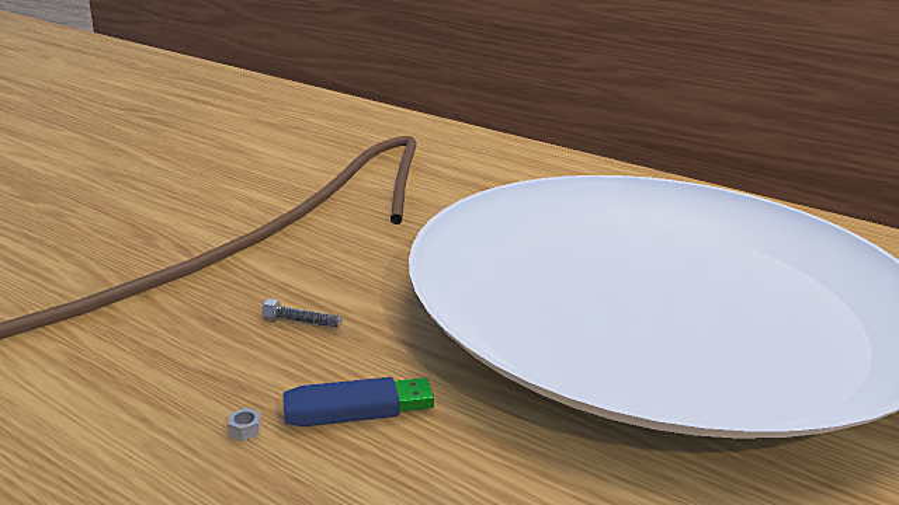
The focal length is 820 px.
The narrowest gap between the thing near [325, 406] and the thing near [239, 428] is 0.8 centimetres.
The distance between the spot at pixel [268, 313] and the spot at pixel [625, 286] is 15.1 centimetres.
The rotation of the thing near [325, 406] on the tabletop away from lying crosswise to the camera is 13 deg.
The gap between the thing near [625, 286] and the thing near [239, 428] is 6.7 centimetres.
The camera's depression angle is 26 deg.
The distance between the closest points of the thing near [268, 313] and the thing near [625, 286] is 3.1 centimetres.
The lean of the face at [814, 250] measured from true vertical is 54 deg.
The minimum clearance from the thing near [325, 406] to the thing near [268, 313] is 4.1 centimetres.
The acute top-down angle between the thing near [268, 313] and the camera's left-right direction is 14 deg.
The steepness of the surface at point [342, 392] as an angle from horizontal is 0 deg.
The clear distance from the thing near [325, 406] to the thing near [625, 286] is 1.6 centimetres.
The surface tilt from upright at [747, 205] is 40 deg.
